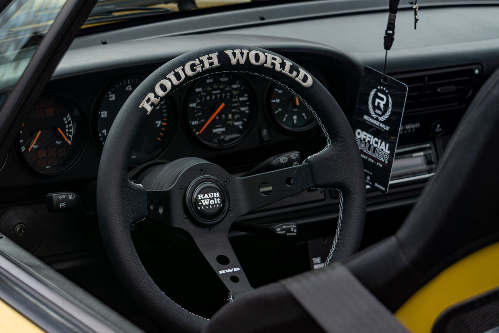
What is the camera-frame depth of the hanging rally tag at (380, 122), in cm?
158.7
